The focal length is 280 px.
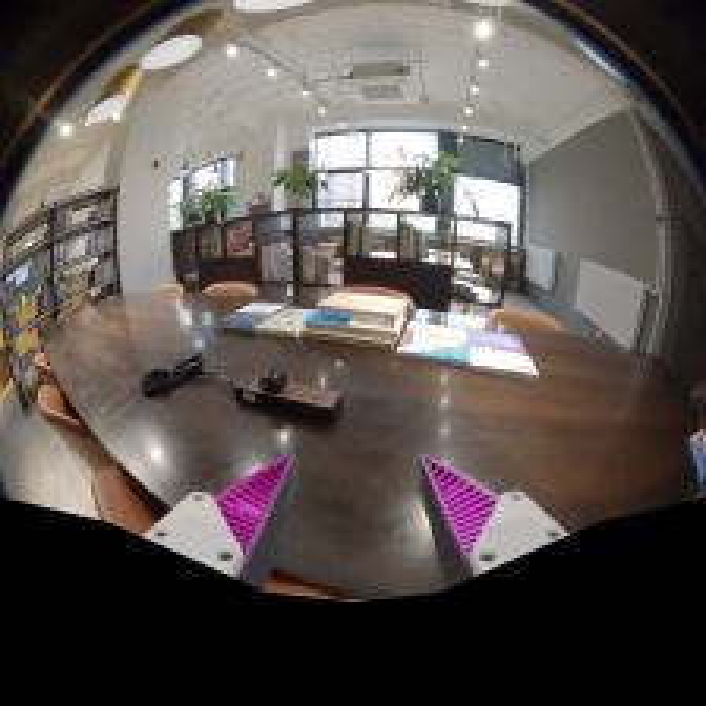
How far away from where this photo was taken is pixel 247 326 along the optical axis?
0.852 metres

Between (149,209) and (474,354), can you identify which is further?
(149,209)

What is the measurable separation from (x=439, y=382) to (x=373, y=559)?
1.371 ft

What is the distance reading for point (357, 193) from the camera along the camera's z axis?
19.105 ft

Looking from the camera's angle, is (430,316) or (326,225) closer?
(430,316)

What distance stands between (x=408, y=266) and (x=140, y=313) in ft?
5.513

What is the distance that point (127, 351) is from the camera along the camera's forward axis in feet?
2.325

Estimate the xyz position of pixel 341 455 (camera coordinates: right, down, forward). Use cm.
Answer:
(-1.8, 15.8, 40.3)

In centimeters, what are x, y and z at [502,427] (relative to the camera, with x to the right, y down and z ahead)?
(27.9, 14.0, 44.9)

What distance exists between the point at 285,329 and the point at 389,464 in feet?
1.838

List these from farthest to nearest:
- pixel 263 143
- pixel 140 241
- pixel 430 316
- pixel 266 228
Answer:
1. pixel 263 143
2. pixel 140 241
3. pixel 266 228
4. pixel 430 316

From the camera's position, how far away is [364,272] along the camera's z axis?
6.283 ft

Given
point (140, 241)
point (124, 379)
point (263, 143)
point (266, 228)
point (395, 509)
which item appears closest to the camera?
point (395, 509)

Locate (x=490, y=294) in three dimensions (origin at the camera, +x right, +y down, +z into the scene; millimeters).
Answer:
(1081, -455, 1966)

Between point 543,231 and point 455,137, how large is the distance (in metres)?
2.958

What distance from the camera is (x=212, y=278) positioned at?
2.409 metres

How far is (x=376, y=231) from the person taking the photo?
18.803 feet

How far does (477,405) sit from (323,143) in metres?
7.296

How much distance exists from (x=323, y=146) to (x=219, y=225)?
5187mm

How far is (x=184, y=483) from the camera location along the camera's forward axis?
317 mm

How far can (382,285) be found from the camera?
1909 millimetres

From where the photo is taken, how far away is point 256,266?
2.210 meters

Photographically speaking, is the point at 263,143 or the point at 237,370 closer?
the point at 237,370
